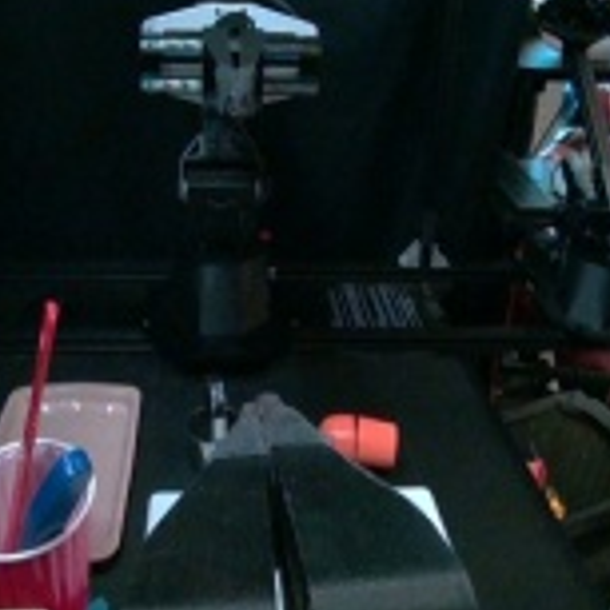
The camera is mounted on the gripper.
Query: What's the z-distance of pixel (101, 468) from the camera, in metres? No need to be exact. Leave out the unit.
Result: 0.56
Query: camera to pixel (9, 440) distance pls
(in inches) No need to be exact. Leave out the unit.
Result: 23
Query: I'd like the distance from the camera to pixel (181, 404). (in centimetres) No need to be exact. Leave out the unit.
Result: 64
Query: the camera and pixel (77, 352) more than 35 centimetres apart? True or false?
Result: true
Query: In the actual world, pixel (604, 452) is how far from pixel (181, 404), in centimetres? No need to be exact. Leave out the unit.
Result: 59
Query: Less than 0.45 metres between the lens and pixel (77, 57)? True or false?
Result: false
